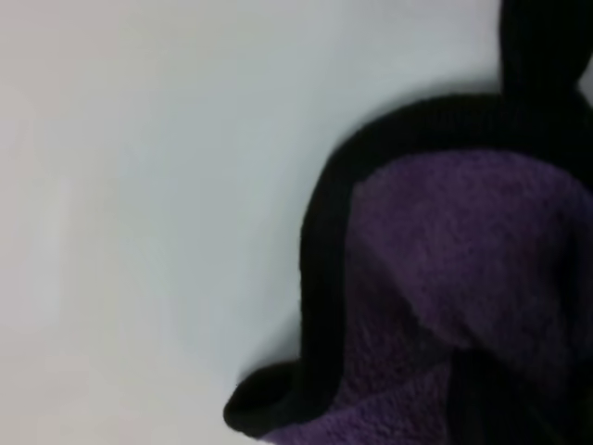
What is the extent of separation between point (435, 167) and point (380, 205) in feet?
0.044

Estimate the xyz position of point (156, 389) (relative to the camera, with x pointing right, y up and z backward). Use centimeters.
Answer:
(-3.5, -4.2, -14.7)

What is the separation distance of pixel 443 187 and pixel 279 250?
3.7 centimetres

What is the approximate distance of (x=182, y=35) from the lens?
10.9cm

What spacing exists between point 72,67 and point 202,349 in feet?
0.232

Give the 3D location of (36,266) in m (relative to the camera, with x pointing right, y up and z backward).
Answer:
(-0.063, -0.010, -0.140)

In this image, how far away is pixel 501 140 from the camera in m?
0.110

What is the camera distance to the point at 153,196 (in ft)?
0.404

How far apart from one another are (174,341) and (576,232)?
0.093 meters

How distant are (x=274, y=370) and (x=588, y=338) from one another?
68mm

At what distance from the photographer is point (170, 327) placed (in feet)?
0.451

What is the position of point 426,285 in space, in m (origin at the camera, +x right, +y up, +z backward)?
(0.028, -0.012, -0.118)

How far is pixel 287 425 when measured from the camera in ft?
0.434

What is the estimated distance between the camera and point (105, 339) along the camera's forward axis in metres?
0.144

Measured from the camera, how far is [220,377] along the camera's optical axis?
0.141 metres

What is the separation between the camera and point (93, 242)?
13.4cm

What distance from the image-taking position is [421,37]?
0.337ft

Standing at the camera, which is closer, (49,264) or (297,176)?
(297,176)

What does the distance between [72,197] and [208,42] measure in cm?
5.0

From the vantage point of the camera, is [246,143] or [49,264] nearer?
[246,143]
